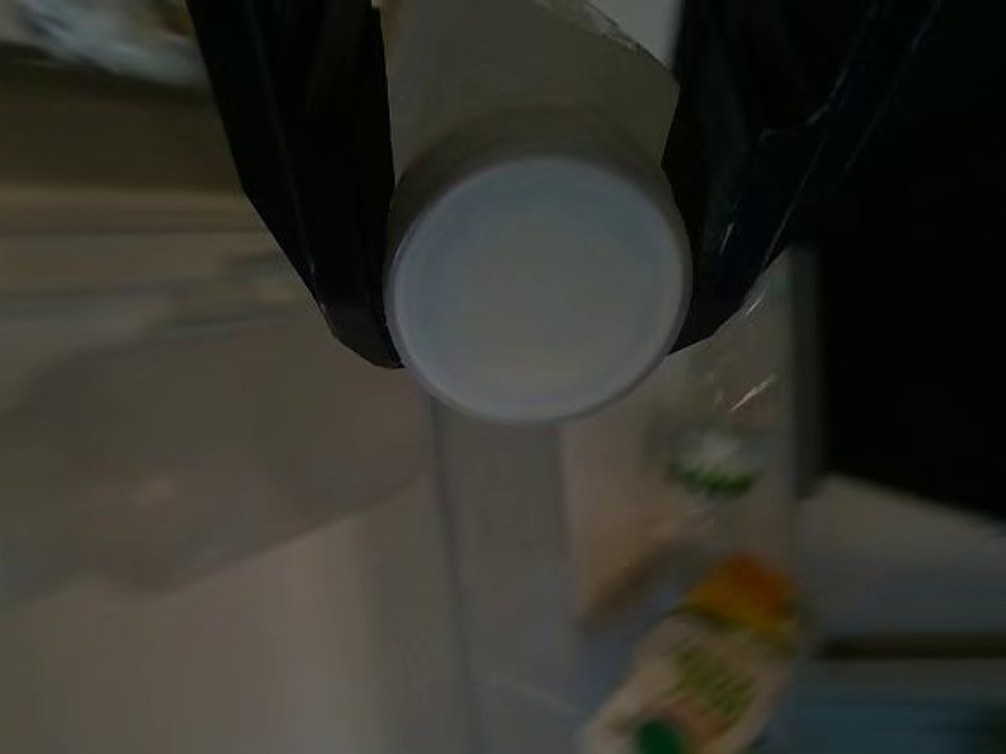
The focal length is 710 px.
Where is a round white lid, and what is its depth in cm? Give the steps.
Position in the image: (539, 278)
Opposite edges: (386, 289), (688, 289)
Size in pixels = 688 - 386 = 302 px
Physical size ≈ 3.2 cm
Depth = focal length * physical size / size in pixels = 710 * 3.2 / 302 = 7.5 cm
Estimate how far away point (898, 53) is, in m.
0.06
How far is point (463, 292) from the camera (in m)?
0.08
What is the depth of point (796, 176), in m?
0.07
